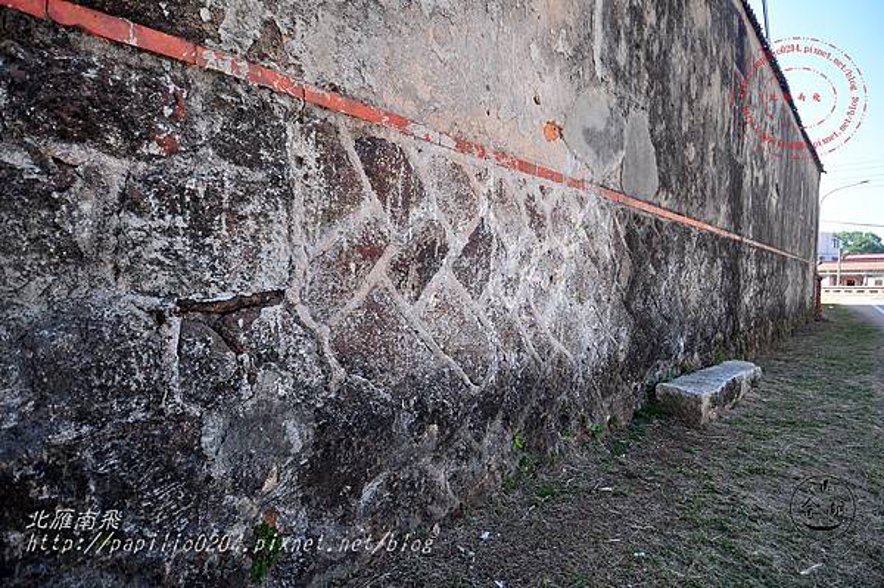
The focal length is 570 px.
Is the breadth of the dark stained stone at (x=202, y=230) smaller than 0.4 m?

No

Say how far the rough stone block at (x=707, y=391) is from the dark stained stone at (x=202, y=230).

Around 4.09 m

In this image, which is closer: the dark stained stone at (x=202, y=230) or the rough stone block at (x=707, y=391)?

The dark stained stone

